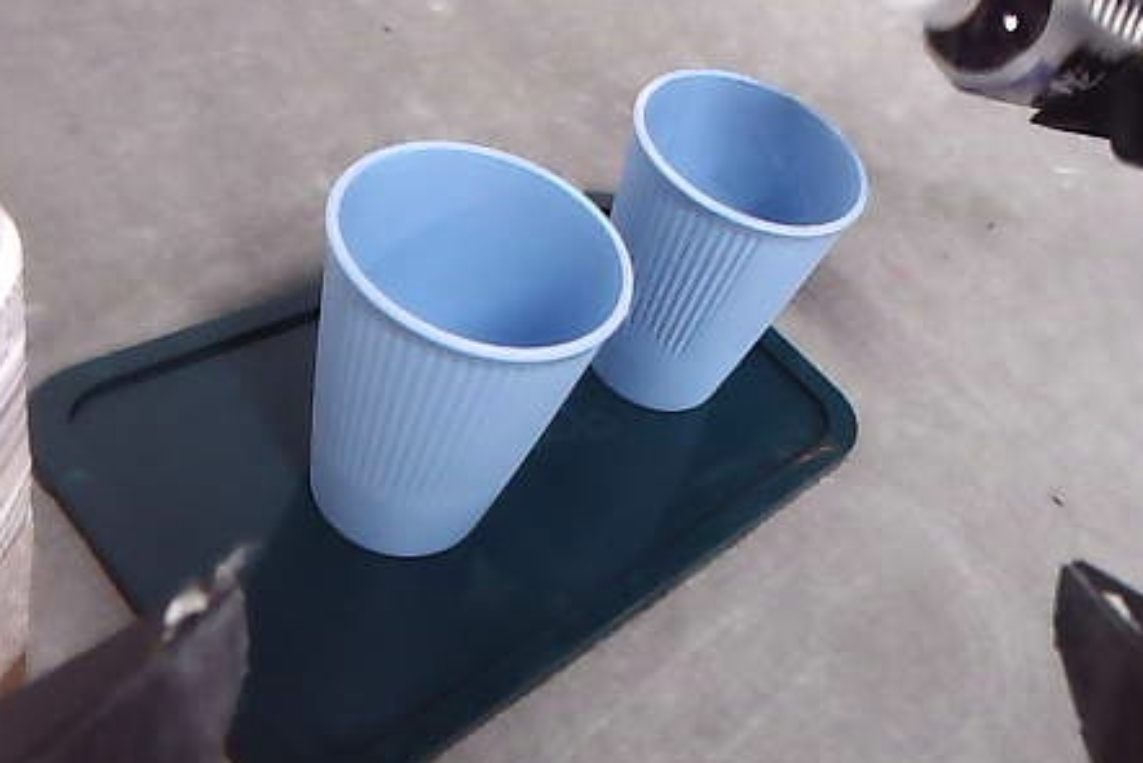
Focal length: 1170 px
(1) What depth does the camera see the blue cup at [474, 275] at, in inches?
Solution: Approximately 14.7 in.
